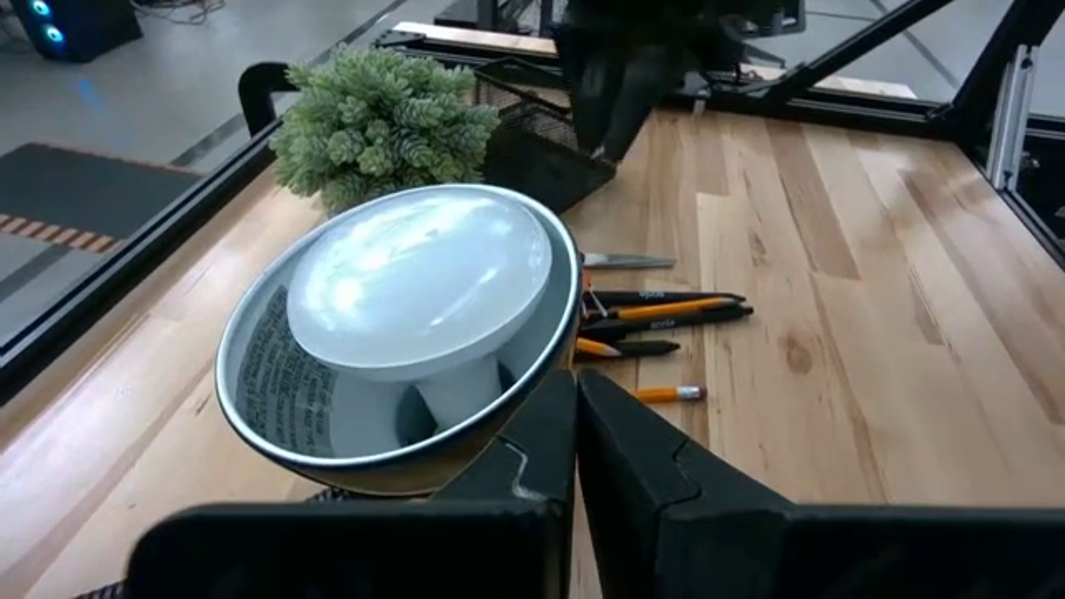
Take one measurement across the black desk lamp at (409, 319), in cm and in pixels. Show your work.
Real size ≈ 12.1 cm
Edges: (279, 463), (522, 196)
Apparent size = √((522 − 279)² + (463 − 196)²) = 361 px
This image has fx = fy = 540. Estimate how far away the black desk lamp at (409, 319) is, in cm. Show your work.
Distance from the camera = focal length × real size / apparent size = 540 × 12.1 / 361 = 18.1 cm
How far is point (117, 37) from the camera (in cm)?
275.8
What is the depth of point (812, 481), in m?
0.306
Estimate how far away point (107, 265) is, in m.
0.381
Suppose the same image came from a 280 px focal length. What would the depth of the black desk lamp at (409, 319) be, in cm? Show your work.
Distance from the camera = focal length × real size / apparent size = 280 × 12.1 / 361 = 9.4 cm
